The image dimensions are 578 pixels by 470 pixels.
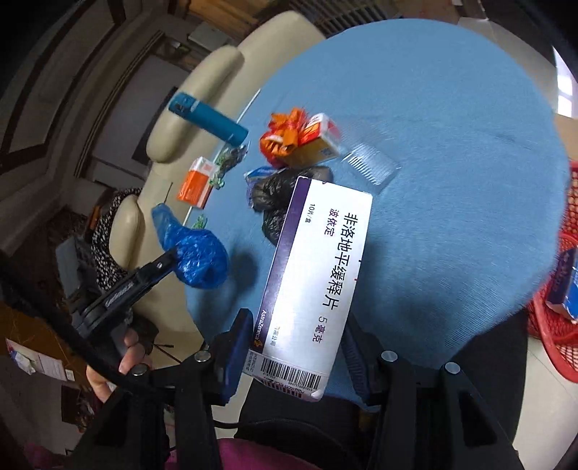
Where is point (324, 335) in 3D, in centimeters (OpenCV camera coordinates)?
(1.5, 3.8, 9.9)

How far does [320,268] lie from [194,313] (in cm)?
40.3

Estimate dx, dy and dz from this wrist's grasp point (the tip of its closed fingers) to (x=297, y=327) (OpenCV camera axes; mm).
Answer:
(2, -2, -27)

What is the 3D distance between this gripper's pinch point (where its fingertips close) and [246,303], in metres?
0.191

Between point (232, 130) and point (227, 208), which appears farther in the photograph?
point (232, 130)

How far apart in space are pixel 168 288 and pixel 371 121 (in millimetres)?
981

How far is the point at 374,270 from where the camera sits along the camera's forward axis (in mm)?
189

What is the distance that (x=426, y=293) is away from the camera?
15.0 centimetres

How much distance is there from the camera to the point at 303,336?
101 millimetres

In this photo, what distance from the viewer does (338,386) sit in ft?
0.577

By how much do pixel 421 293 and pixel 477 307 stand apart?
0.050m

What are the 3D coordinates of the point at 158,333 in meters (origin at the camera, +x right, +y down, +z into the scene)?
(-0.717, 0.421, 0.980)

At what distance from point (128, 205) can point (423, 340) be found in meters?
0.991

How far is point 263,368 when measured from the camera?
100 mm

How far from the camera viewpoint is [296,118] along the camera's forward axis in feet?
0.793

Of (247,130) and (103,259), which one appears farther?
(103,259)

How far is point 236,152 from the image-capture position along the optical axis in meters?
0.510

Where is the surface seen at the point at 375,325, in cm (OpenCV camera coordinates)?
(7.1, 6.1, 17.2)

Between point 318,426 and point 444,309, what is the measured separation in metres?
0.228

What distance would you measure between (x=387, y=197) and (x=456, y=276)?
0.333ft

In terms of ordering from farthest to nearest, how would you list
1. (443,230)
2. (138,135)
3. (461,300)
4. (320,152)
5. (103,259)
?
(138,135)
(103,259)
(320,152)
(443,230)
(461,300)

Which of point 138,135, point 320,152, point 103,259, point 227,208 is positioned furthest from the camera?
point 138,135

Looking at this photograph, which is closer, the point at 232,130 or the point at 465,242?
the point at 465,242

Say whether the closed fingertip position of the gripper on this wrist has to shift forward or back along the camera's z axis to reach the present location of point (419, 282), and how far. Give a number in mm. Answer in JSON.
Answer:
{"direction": "forward", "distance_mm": 27}

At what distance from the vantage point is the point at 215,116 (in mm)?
469

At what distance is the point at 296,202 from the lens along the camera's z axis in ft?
0.389

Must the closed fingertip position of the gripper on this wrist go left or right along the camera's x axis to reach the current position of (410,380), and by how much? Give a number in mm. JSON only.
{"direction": "right", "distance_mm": 40}
